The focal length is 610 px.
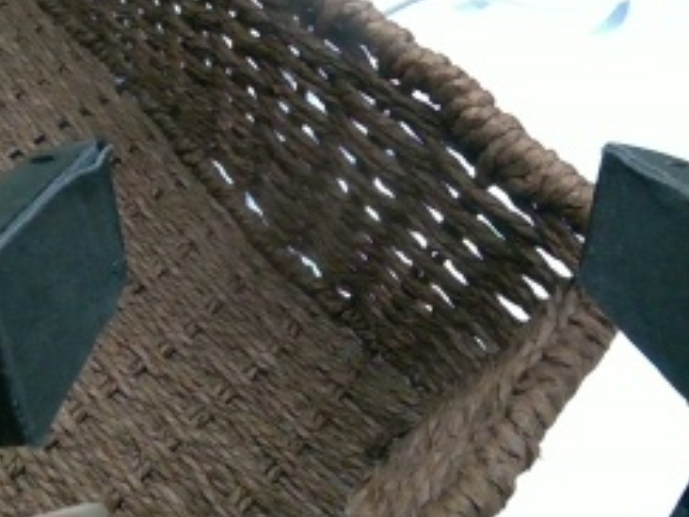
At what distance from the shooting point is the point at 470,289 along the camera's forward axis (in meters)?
0.164

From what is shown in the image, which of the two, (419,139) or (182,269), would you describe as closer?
(419,139)

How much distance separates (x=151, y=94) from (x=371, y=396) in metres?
0.147

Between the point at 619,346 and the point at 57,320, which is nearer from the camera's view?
the point at 57,320

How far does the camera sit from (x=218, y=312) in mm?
218

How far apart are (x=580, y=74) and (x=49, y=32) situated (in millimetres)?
267

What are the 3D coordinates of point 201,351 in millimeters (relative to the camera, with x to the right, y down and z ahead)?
(-49, 32, 210)

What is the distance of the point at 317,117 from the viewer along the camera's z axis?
17.0cm

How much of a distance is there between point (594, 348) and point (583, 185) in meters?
0.035

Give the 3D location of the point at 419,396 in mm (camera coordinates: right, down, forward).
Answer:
(25, 47, 214)

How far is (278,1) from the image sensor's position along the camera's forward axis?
15.2 cm

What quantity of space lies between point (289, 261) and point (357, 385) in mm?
51

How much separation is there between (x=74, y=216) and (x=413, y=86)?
0.264 ft

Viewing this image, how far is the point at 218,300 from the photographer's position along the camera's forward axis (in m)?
0.220

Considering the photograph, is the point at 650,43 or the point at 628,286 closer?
the point at 628,286

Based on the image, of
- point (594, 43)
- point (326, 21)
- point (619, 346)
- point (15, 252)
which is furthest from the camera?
point (594, 43)

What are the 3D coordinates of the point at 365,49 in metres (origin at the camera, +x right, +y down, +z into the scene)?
(0.005, -0.049, 0.141)

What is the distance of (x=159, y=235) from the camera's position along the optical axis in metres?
0.227

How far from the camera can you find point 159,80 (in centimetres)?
23.0

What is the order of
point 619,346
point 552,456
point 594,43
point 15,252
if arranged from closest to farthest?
point 15,252
point 552,456
point 619,346
point 594,43

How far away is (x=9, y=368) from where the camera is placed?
0.235 ft

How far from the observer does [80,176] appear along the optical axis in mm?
87

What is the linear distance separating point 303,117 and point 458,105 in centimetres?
5.8
